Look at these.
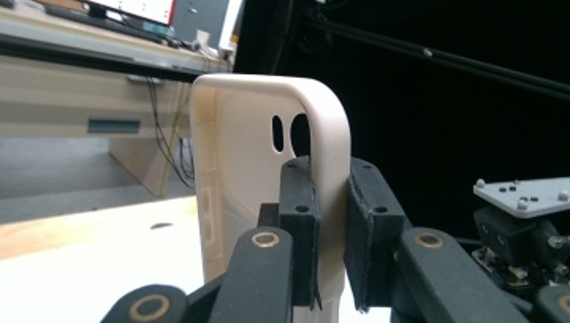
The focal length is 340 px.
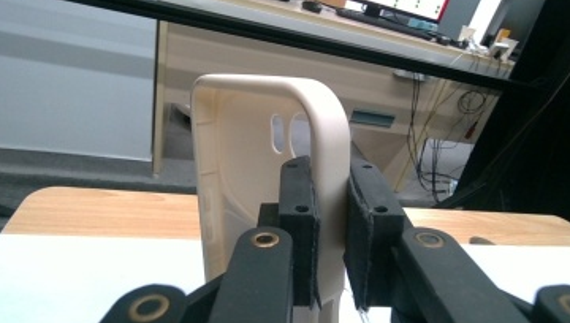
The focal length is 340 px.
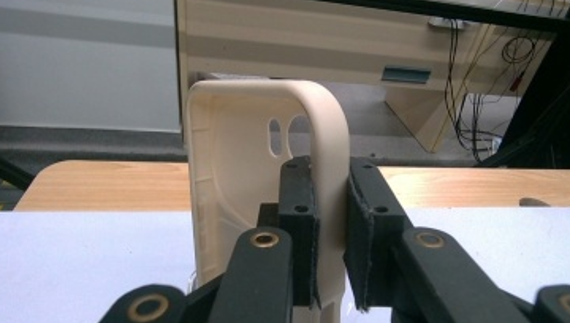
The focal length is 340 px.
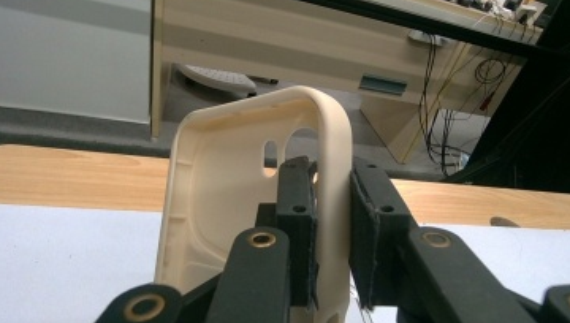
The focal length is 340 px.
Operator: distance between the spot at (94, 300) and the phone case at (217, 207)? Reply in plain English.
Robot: Approximately 12.8 cm.
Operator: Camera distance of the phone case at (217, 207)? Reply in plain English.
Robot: About 13.3 cm from the camera.
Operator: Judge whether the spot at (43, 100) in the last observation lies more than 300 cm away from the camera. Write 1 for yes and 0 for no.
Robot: 0
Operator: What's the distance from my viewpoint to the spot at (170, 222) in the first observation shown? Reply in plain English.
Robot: It's about 53.5 cm away.
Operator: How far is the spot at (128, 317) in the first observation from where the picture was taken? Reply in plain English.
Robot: It's about 5.3 cm away.
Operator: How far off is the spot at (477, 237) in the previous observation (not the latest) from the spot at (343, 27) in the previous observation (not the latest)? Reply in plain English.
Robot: They're about 111.3 cm apart.
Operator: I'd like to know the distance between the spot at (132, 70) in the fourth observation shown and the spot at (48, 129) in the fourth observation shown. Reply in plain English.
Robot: Around 36.6 cm, point to point.
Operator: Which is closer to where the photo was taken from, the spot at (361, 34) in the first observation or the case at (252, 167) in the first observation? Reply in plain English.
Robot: The case at (252, 167) in the first observation, by the look of it.
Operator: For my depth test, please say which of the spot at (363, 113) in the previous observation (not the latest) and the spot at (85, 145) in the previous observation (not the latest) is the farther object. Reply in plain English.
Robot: The spot at (363, 113) in the previous observation (not the latest), by depth.
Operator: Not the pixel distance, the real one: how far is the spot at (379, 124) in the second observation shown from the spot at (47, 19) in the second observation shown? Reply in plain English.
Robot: roughly 129.4 cm
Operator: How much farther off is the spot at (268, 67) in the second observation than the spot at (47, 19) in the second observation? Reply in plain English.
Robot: Approximately 25.1 cm.
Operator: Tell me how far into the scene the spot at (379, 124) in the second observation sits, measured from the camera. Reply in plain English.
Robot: The depth is 156.3 cm.
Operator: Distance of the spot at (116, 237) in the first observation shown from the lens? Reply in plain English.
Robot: That's 43.7 cm.
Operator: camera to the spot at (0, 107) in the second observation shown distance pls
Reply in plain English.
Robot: Roughly 117.8 cm from the viewpoint.
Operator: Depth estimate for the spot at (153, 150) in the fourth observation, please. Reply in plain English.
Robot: Approximately 130.8 cm.
